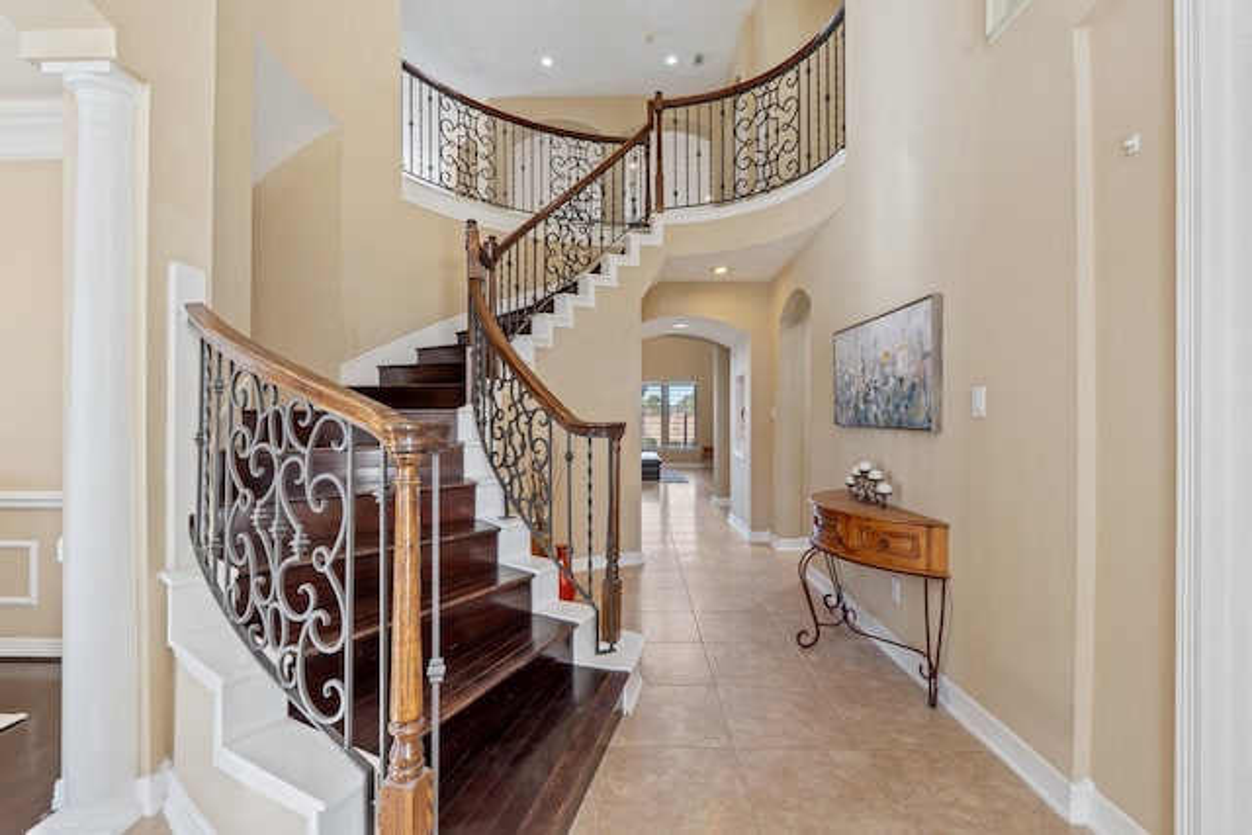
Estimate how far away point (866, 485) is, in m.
3.02
